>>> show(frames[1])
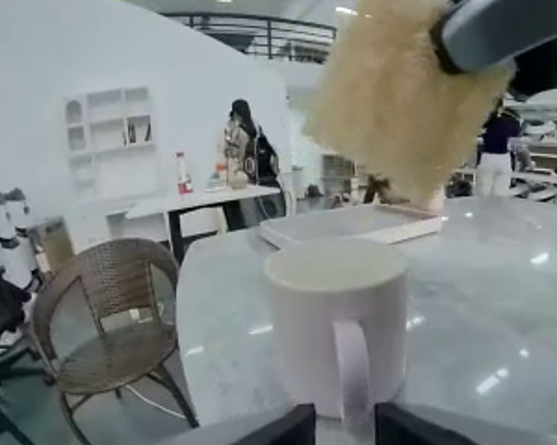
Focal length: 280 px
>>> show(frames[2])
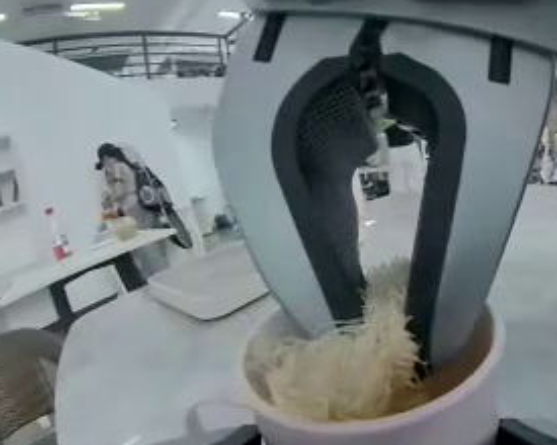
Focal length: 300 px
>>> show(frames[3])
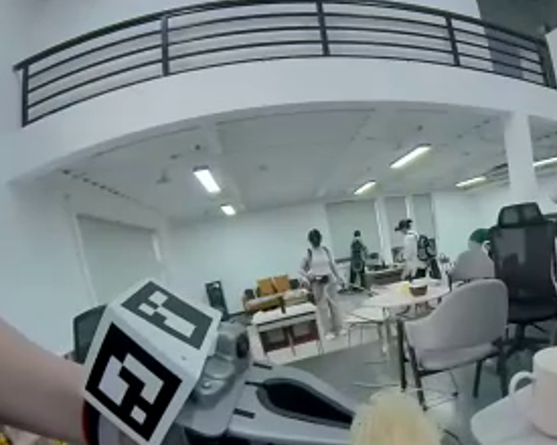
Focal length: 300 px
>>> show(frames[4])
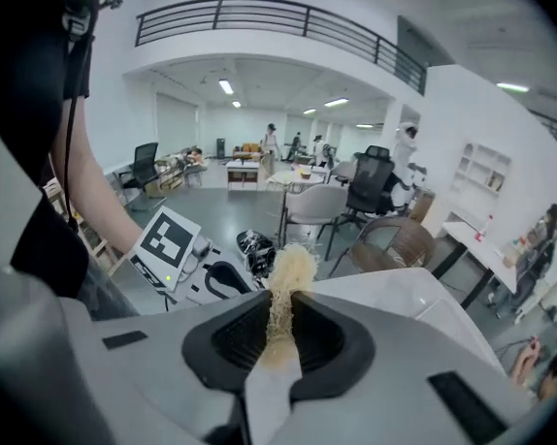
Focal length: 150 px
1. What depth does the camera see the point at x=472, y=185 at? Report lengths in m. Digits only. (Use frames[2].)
0.08
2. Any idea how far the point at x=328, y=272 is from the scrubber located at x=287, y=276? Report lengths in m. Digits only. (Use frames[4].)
1.28
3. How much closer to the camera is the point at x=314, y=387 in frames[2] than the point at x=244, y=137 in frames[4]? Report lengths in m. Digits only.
4.31
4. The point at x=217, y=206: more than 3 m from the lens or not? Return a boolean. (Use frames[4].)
false
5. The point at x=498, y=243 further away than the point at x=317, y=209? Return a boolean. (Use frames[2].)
false
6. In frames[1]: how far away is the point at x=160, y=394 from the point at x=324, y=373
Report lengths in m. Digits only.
1.31
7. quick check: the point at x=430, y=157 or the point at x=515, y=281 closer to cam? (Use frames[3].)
point at x=515, y=281
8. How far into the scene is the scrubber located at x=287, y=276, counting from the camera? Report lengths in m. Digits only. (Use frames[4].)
0.11
